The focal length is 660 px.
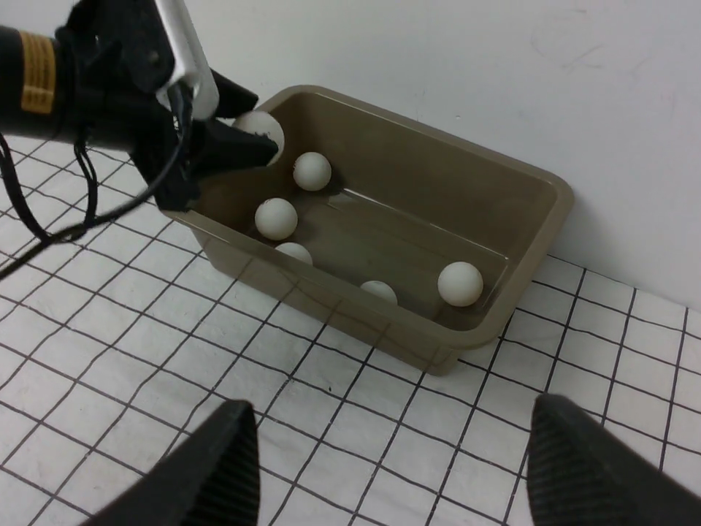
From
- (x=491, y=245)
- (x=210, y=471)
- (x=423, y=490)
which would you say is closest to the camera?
(x=210, y=471)

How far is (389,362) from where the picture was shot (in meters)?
0.563

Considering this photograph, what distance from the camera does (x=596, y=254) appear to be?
0.636m

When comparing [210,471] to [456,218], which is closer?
[210,471]

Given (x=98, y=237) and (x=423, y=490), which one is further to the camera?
(x=98, y=237)

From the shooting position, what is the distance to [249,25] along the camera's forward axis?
0.684 m

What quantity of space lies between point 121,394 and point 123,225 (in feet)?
0.662

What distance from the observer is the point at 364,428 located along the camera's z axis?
51.9cm

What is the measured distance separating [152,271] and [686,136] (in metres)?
0.479

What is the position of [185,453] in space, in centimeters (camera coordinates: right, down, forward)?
(-2.4, 2.7, 9.6)

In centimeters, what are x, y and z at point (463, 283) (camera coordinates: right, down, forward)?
(9.9, 1.8, 57.9)

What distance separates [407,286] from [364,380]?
0.369ft

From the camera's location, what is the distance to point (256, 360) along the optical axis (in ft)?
1.843

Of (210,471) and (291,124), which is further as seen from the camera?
(291,124)

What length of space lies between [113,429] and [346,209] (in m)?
0.311

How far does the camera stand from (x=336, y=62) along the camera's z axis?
656 mm

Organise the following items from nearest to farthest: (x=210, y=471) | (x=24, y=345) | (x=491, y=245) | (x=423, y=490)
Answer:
(x=210, y=471) < (x=423, y=490) < (x=24, y=345) < (x=491, y=245)

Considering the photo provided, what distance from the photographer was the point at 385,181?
68.5 cm

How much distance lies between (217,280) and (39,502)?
0.766ft

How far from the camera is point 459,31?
0.566 metres

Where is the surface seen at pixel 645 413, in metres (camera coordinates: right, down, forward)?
(0.243, 0.123, 0.536)

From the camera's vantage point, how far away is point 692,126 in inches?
20.22

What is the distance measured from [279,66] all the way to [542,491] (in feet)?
2.116
